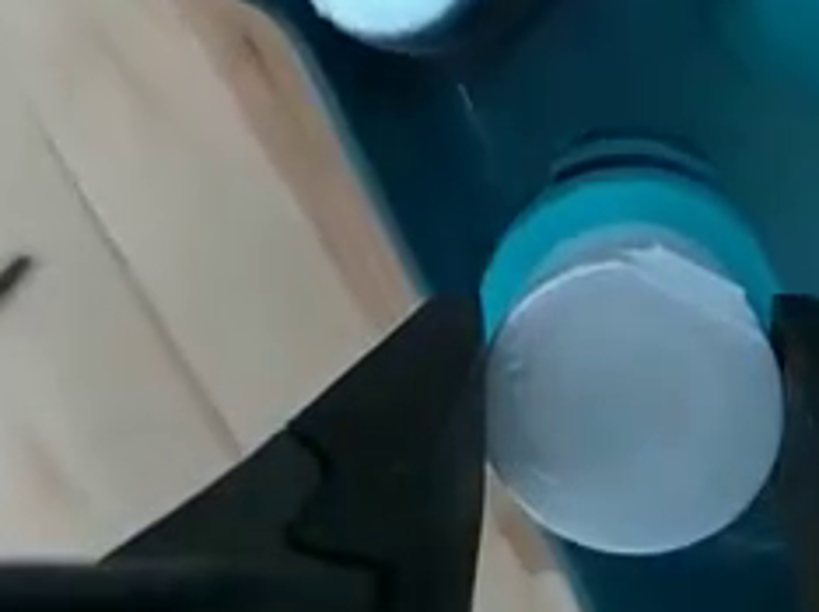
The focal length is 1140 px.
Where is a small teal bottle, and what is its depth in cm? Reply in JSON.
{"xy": [624, 361], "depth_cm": 9.9}
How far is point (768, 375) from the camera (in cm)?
9.7
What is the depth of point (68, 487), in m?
0.276
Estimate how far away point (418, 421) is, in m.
0.077
